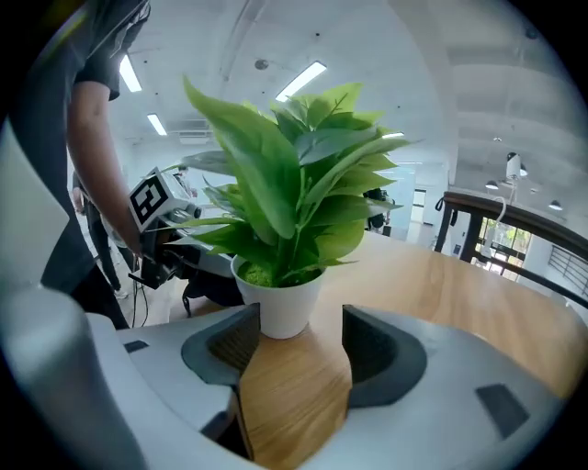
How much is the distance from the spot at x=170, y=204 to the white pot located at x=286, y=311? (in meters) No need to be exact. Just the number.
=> 0.22
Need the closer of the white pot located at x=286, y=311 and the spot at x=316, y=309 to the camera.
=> white pot located at x=286, y=311
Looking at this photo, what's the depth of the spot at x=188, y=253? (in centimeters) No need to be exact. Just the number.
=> 16
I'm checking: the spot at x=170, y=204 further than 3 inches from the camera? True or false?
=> true
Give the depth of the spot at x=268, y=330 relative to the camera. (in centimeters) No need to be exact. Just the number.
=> 17
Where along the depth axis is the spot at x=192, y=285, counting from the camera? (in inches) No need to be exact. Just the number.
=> 7
